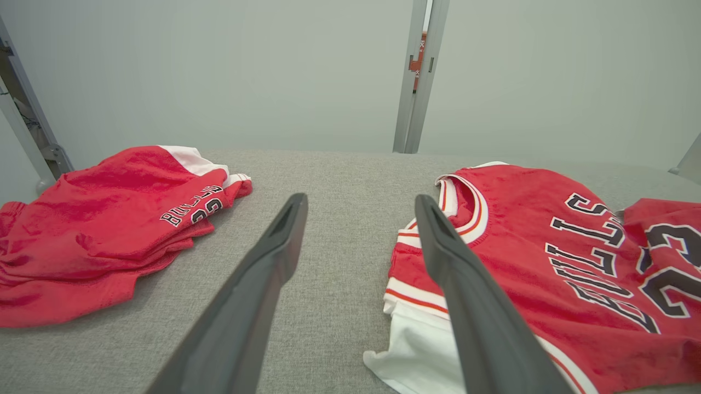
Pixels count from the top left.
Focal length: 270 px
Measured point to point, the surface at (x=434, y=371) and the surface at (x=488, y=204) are 7.9 in apart.
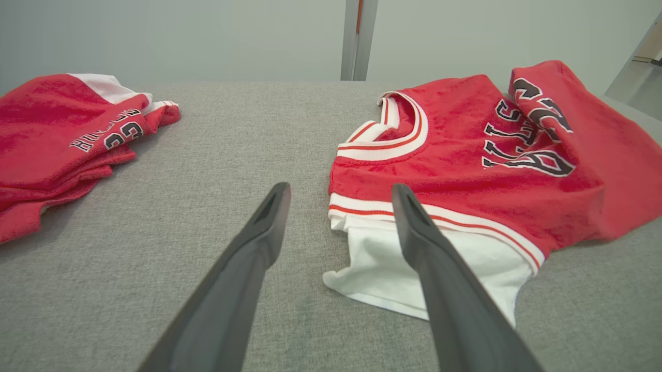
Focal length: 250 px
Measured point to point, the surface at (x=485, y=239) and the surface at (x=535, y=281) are 2.1 in apart.
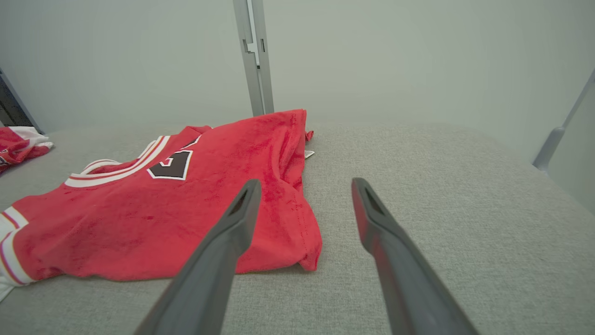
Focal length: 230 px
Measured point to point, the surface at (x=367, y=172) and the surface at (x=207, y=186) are 8.0 in apart.
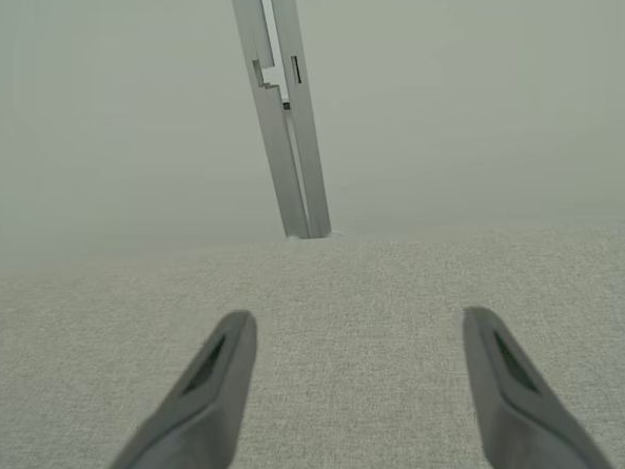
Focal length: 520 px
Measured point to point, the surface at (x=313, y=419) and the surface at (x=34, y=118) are 29.3 in apart.
